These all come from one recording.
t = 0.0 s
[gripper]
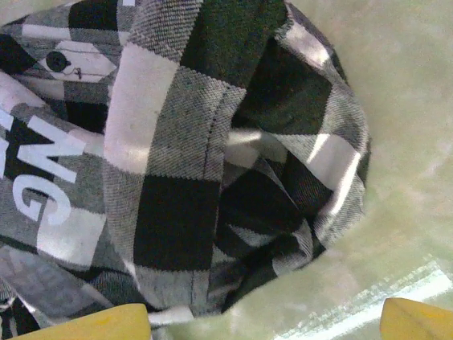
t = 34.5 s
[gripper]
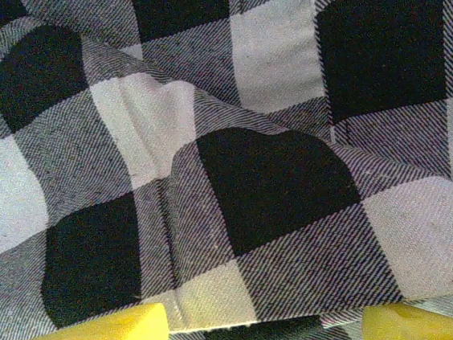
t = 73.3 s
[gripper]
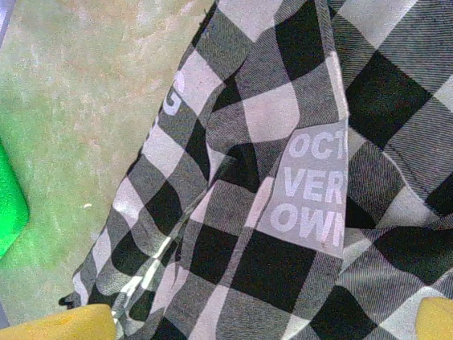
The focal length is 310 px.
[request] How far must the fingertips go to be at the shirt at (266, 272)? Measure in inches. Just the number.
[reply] 2.8
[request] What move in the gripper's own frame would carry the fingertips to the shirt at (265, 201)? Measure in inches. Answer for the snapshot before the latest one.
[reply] right 0.0 / up 1.1 / forward 0.7
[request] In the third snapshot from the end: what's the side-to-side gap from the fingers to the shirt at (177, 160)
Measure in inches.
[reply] left 1.2
